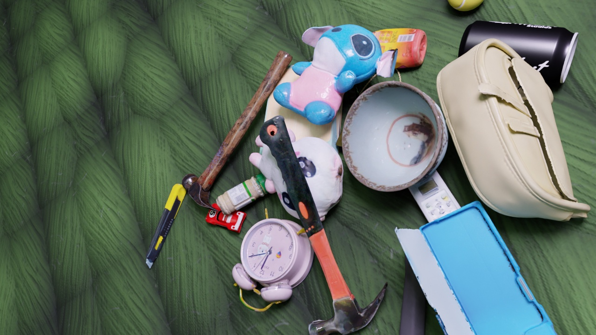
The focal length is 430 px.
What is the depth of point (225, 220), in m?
0.780
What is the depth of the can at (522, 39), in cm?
63.8
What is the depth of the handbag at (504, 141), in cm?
55.5
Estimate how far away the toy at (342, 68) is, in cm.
70.8
